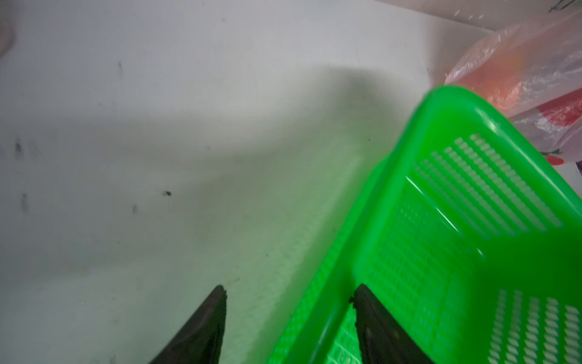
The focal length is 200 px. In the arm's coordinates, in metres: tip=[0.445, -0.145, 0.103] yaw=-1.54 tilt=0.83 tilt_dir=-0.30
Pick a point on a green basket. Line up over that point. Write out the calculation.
Green basket: pixel (441, 126)
Spot straight below the gripper: (251, 273)
Offset right in the picture ≈ 0.153 m
Offset up in the picture ≈ 0.117 m
Picture right, in the arm's axes = (cos(yaw), sin(yaw)) = (cos(-1.54), sin(-1.54)) = (0.031, -1.000)
Picture up, in the arm's axes = (-sin(yaw), cos(yaw)) = (1.000, 0.031)
Move = offset right × picture right + offset up × picture up = 0.153 × (0.031, -1.000) + 0.117 × (1.000, 0.031) = (0.122, -0.149) m
Target = tip + move = (0.445, -0.145) + (0.122, -0.149) = (0.567, -0.294) m
Length of the move = √(0.122² + (-0.149)²) = 0.193 m
Already lined up (within 0.02 m)? 0.193 ≥ 0.02, so no
